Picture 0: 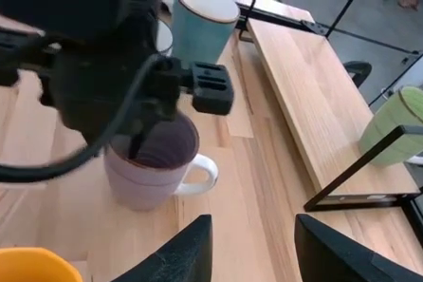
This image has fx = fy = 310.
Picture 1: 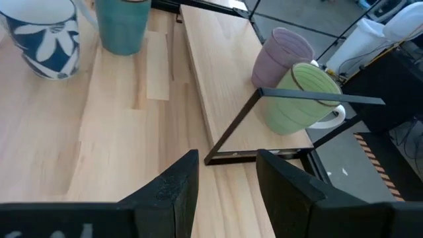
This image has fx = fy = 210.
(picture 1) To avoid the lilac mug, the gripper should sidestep left.
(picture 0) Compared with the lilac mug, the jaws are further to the right in the image.
